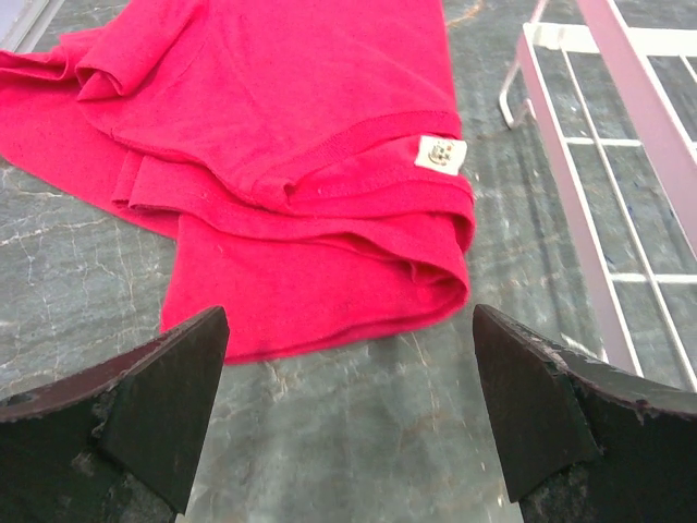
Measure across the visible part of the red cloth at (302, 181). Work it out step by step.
True size ≈ 24.1 cm
Edges: (47, 181), (466, 181)
Size in pixels = 466 - 47 = 419 px
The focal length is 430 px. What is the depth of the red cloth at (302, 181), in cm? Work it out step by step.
Depth = focal length * true size / size in pixels = 430 * 24.1 / 419 = 24.7 cm
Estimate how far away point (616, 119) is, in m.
0.302
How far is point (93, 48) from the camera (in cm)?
25.8
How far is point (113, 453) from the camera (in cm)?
7.7
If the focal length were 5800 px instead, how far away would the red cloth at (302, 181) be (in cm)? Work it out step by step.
Depth = focal length * true size / size in pixels = 5800 * 24.1 / 419 = 333.6 cm
